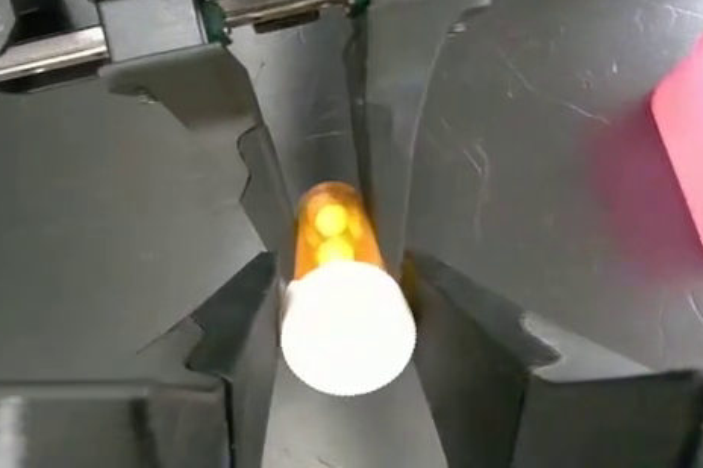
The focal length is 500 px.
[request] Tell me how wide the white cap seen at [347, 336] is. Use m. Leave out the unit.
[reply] 0.024
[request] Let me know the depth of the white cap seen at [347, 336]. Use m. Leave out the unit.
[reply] 0.090
